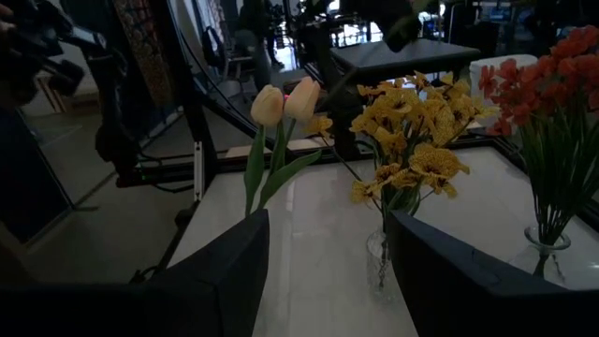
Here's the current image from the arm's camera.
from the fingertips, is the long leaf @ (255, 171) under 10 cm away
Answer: No
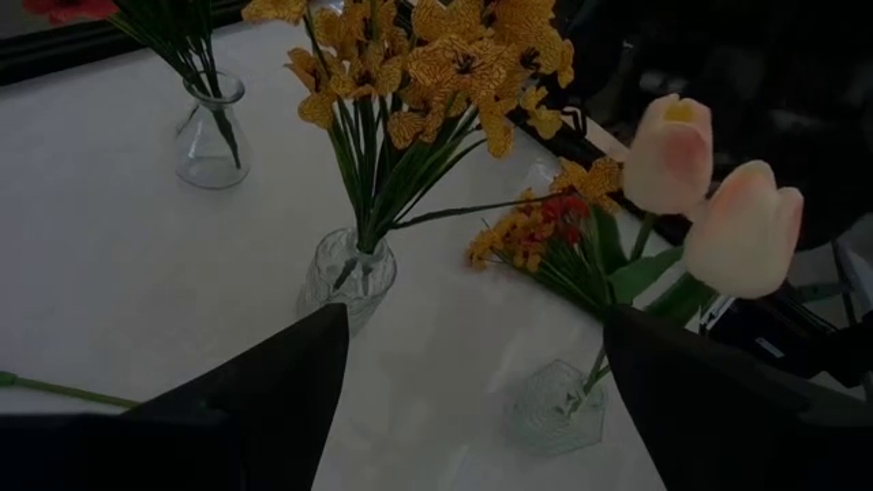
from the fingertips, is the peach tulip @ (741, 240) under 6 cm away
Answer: No
